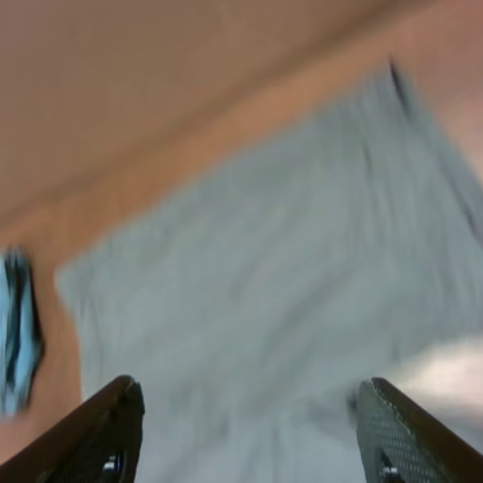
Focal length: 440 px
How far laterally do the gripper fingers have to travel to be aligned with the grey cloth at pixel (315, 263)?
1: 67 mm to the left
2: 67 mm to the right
2
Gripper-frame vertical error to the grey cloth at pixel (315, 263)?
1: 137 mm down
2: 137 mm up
1
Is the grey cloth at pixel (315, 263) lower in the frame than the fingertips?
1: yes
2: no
2
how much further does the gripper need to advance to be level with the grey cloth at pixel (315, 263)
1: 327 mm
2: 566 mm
1
